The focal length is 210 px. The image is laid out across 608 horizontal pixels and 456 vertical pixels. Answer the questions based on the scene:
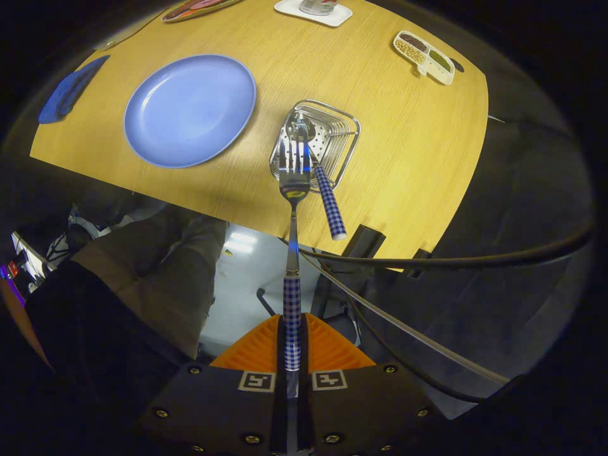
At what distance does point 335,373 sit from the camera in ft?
0.193

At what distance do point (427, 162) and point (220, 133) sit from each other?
351 millimetres

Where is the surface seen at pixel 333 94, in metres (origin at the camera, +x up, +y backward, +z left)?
(0.233, -0.252, -0.048)

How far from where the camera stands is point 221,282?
1255 mm

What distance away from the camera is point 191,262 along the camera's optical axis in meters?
0.494

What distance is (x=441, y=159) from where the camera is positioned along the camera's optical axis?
31.9 cm

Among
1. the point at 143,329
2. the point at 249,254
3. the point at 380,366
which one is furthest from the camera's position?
the point at 249,254

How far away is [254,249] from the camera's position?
1.194 metres

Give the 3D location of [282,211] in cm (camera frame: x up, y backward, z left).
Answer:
(3.0, -32.1, 3.4)

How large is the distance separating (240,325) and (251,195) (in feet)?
5.084

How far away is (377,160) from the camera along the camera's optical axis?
1.013 ft

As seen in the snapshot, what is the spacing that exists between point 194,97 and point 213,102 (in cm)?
3.3

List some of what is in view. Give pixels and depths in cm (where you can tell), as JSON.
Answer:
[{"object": "light wooden table", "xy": [391, 158], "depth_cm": 31.0}, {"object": "round blue plate", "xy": [190, 109], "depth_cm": 21.9}, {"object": "steel fork", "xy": [294, 253]}, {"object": "folded dark blue cloth", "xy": [71, 90]}]

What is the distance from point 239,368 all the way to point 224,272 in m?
1.283

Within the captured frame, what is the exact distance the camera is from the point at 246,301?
1.345 metres

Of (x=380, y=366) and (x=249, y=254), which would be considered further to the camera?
(x=249, y=254)

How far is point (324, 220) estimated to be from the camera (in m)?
0.347

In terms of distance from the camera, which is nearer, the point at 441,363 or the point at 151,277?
the point at 151,277
